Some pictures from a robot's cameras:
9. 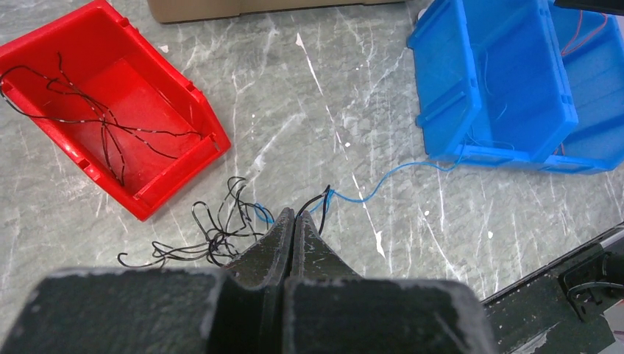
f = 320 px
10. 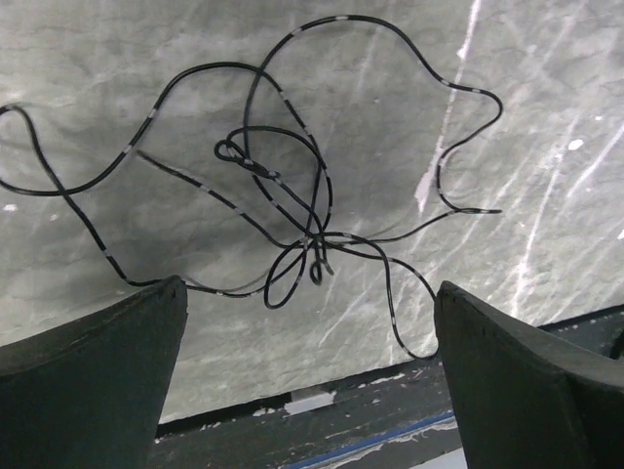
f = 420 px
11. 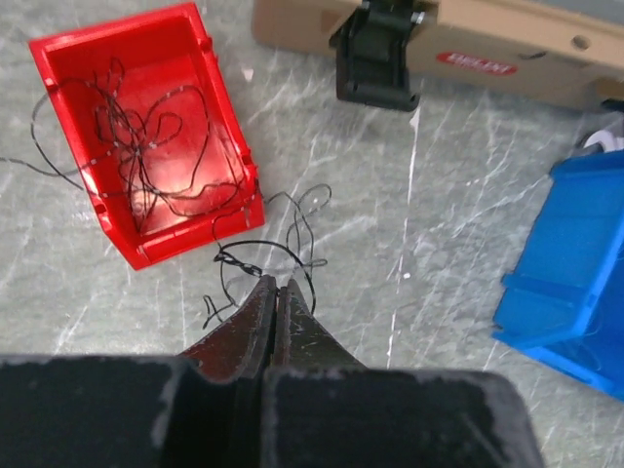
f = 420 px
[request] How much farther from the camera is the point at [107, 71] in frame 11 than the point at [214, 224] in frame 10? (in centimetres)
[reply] 18.4
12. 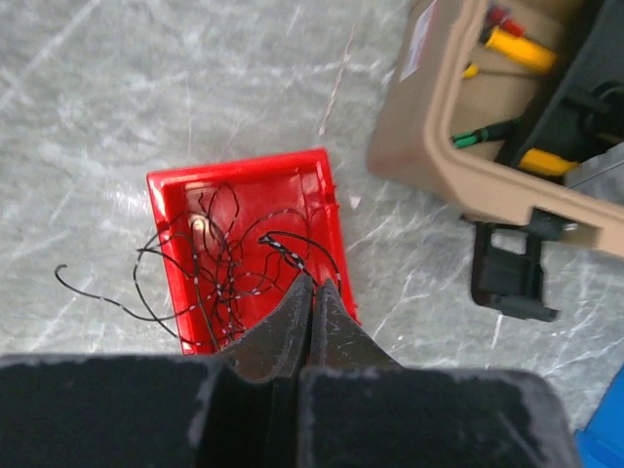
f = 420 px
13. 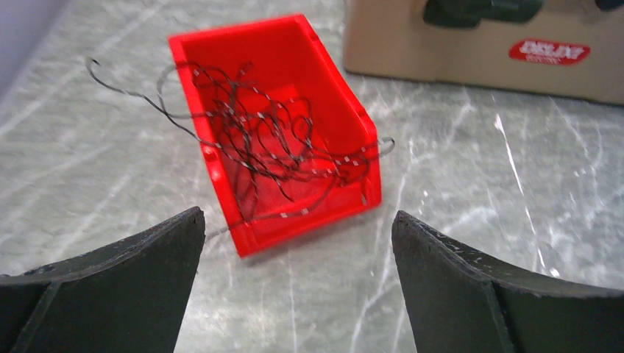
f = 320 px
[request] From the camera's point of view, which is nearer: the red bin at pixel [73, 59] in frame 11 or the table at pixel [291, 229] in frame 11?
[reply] red bin
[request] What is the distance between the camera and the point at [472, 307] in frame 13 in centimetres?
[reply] 7.5
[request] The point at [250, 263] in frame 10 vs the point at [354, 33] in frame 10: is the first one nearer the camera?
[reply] no
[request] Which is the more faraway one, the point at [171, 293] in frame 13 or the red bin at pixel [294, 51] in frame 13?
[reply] red bin at pixel [294, 51] in frame 13
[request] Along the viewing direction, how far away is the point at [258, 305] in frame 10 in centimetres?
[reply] 18.1
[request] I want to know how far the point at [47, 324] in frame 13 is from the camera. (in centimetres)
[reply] 6.0
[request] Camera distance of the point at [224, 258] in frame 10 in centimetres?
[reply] 16.2
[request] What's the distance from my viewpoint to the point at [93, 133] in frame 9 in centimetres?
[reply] 33.8
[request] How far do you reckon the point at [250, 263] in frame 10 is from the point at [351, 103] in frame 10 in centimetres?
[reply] 7.2
